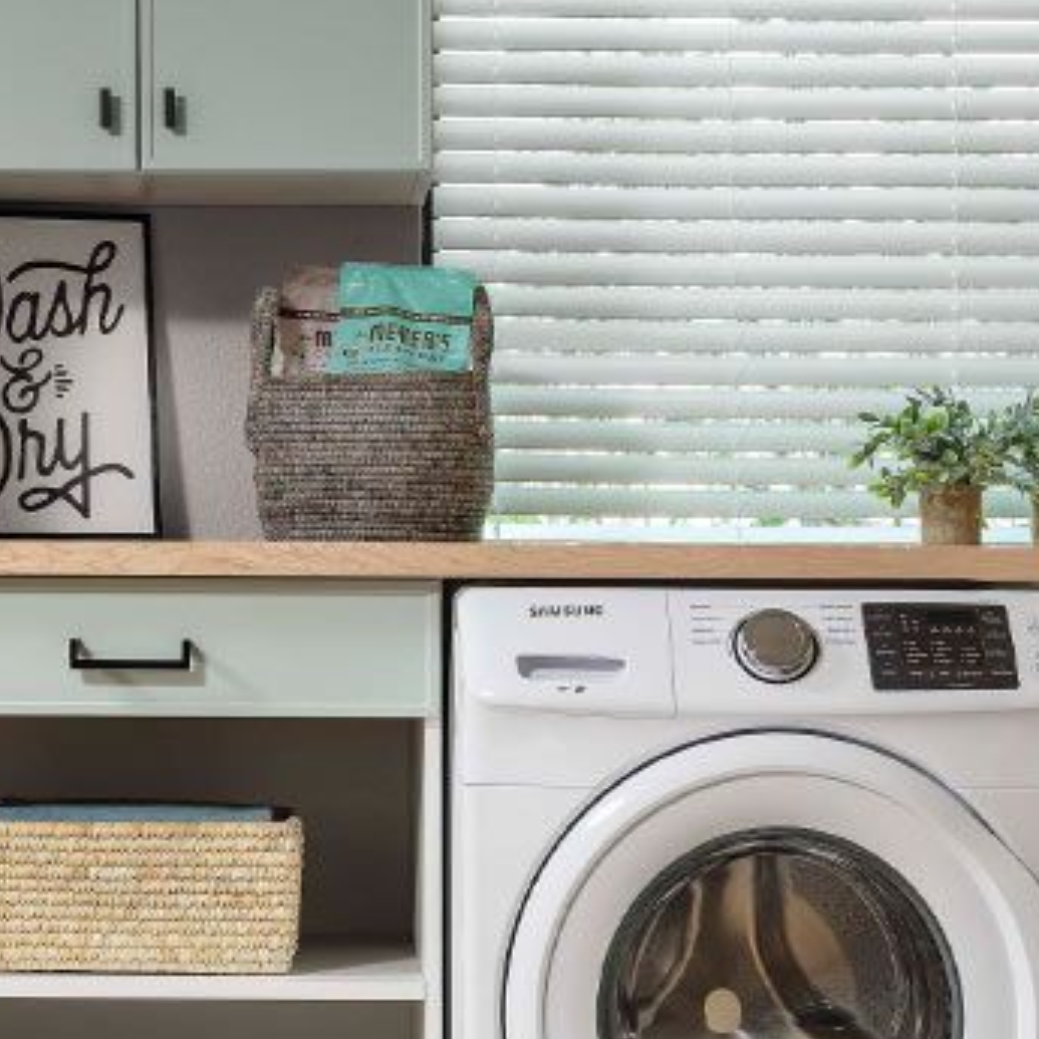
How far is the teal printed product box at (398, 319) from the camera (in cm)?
257.8
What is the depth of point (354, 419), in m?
2.56
